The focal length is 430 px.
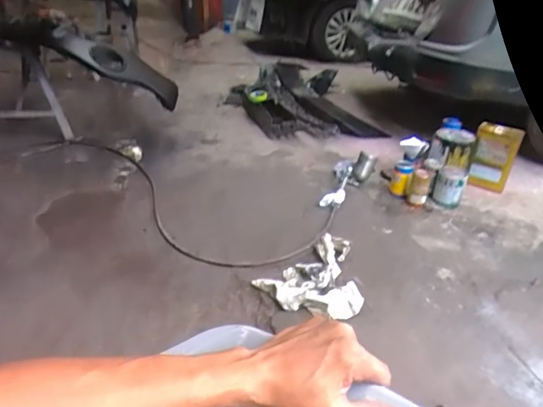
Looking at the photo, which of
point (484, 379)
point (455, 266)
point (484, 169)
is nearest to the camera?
point (484, 379)

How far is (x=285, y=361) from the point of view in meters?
0.367

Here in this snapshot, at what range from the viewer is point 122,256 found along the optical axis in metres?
1.324

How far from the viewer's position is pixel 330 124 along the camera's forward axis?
7.285ft

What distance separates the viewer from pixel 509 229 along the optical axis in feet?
4.918

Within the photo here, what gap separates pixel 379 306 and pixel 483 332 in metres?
0.260

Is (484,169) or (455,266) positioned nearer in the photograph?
(455,266)

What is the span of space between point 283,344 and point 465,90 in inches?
69.47

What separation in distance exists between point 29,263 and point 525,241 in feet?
5.213

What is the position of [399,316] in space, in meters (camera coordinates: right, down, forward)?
(0.327, 0.289, 1.101)

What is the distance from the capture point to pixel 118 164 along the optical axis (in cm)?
198.8

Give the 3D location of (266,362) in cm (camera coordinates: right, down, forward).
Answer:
(-0.4, 13.7, 36.9)

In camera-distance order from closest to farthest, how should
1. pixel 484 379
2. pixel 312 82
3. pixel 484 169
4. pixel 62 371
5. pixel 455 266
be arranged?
pixel 62 371
pixel 484 379
pixel 455 266
pixel 484 169
pixel 312 82

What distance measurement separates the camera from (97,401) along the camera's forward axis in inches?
12.51

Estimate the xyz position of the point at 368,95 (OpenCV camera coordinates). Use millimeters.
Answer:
(597, -668, 2645)

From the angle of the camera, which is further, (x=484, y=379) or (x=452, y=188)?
(x=452, y=188)

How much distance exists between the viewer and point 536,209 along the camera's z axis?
1650 mm

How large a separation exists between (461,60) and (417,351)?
53.95 inches

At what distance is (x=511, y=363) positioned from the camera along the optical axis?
39.54 inches

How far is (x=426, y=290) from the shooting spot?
1.192 meters

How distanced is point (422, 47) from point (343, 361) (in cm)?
181.2

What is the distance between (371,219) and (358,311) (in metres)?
0.490

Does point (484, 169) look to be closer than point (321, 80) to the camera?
Yes
